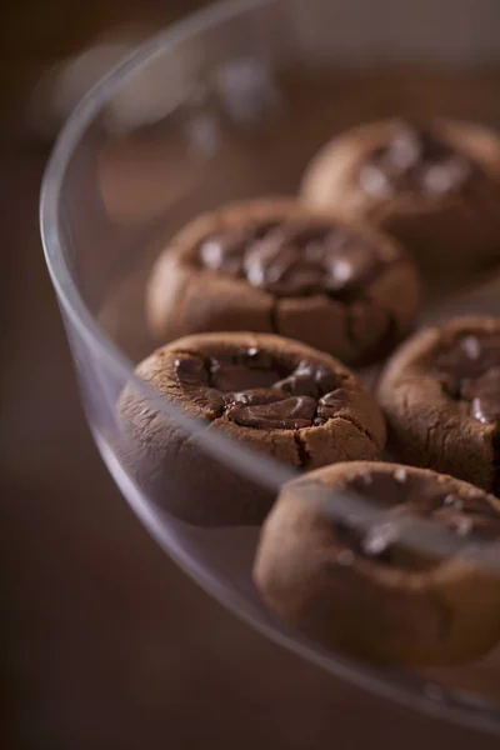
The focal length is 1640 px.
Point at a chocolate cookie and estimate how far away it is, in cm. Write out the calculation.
Position in the image: (286, 281)
Endpoints: (154, 269), (416, 294)
Size in the image = sqrt((416 - 154)^2 + (294 - 269)^2) = 263 px
Actual size: about 4.7 cm
Distance = focal length * actual size / size in the image = 1640 * 4.7 / 263 = 29.3 cm
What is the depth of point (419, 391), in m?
0.273
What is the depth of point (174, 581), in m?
0.364
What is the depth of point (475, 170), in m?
0.322
